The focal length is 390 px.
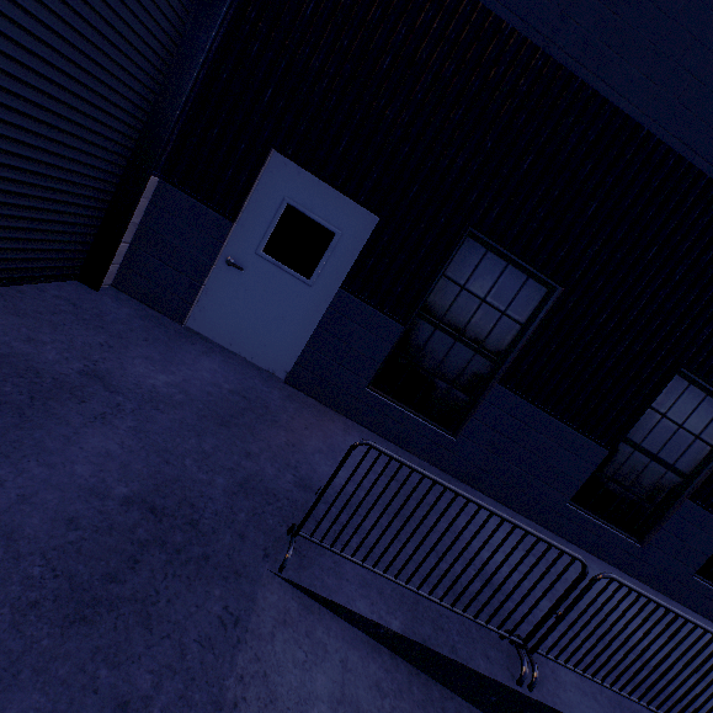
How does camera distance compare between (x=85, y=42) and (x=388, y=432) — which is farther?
(x=388, y=432)

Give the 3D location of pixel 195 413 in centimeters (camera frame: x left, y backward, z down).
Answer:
(146, -362, 51)

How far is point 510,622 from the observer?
343cm

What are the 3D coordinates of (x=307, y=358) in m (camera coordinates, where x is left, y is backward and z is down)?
(0.65, -5.30, 0.03)

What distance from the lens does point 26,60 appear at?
2.80m

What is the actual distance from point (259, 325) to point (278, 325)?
26 centimetres

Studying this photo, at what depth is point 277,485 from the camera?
3.35 m

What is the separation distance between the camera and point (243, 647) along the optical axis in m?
2.04

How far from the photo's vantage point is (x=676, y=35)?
4.34 metres

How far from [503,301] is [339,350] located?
2.29 m

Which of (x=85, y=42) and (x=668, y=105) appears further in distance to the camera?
(x=668, y=105)

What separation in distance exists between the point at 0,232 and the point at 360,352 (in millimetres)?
3745

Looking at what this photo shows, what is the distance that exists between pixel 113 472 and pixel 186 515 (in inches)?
21.1

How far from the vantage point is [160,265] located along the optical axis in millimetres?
5006

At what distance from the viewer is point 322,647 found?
2.36 m

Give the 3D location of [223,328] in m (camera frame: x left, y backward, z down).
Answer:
(1.77, -5.29, -0.38)

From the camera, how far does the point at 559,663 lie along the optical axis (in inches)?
118

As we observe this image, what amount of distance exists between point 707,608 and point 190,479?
829 centimetres

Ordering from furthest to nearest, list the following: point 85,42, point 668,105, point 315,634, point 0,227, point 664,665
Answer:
point 668,105 > point 664,665 > point 0,227 > point 85,42 > point 315,634

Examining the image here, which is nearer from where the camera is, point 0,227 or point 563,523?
point 0,227

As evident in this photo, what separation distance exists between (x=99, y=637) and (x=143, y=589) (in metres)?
0.28

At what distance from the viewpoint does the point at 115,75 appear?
3561mm

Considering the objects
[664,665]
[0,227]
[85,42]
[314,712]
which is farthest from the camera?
[664,665]
